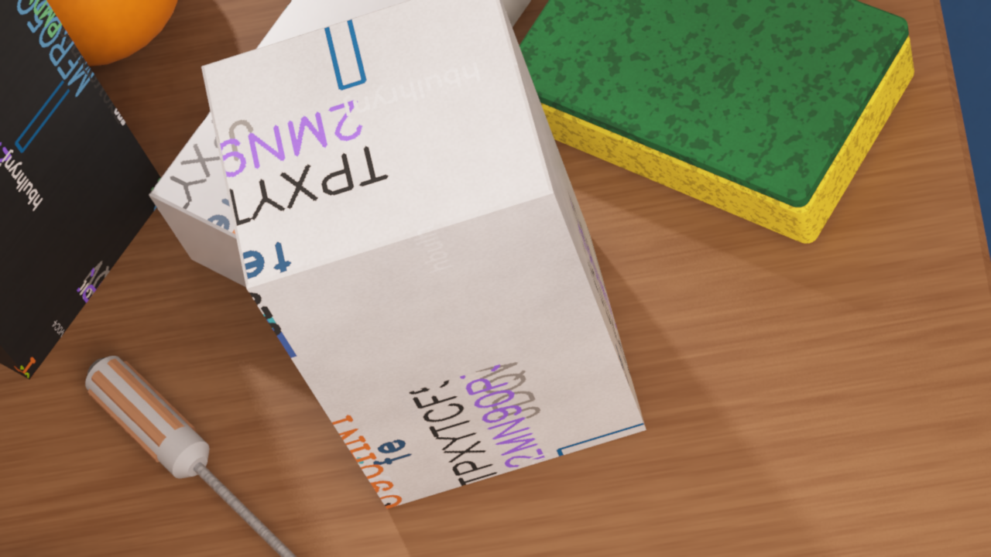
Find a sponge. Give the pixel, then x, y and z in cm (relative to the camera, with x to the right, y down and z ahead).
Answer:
(725, 95), at (6.3, -5.0, 71.5)

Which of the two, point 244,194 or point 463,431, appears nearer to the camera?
point 244,194

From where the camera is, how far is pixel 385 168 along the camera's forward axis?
602 millimetres

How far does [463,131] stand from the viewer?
0.602m

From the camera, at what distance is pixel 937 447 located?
0.682 m

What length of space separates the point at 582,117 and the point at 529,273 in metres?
0.117

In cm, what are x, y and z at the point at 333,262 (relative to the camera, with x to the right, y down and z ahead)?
(-3.7, -0.4, 59.4)

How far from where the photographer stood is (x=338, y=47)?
0.621m

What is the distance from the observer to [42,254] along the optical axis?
731mm

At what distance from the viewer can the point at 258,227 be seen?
602mm

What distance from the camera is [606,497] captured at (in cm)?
69.5

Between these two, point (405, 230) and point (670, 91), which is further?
point (670, 91)

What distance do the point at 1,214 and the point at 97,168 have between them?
3.8cm

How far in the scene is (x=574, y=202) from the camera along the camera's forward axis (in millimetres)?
692

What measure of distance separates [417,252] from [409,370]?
55 millimetres

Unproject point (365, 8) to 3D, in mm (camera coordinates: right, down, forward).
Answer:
(-37, -77, 739)

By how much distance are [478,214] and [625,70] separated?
147 millimetres

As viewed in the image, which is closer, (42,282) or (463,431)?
(463,431)
